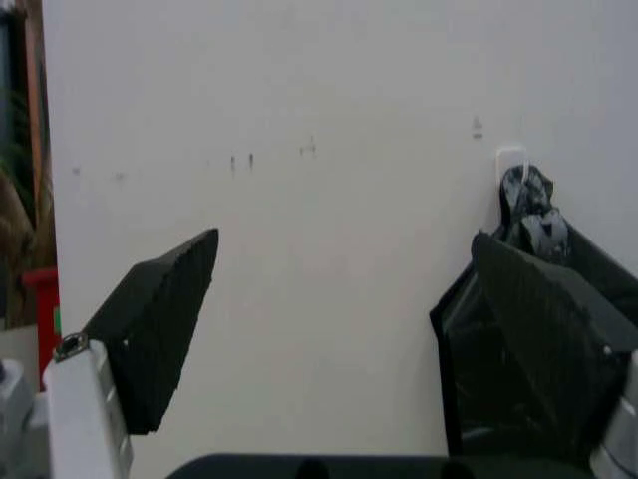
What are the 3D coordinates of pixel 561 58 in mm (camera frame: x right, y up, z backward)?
(420, 236, -545)

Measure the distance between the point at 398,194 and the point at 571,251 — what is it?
0.27 metres

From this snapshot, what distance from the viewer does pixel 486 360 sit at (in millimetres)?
498

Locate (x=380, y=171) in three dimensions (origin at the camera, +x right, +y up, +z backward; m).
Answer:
(0.110, 0.091, -0.548)

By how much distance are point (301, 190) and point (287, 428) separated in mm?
300

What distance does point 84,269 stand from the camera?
55.6cm

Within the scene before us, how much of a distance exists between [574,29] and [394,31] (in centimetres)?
30.7

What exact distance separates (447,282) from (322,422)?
27.1cm

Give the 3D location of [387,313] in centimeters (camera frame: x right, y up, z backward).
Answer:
(12.0, -8.9, -54.0)

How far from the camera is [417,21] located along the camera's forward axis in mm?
552

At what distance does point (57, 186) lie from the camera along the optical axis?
560mm

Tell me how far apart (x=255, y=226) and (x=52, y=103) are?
0.39 m

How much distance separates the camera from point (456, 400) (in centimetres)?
49.4

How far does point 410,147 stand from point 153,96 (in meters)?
0.45

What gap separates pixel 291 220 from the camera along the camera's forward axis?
0.55 meters

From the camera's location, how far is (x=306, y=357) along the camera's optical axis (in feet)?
1.78

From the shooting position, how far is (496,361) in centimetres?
49.9

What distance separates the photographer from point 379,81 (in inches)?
21.72
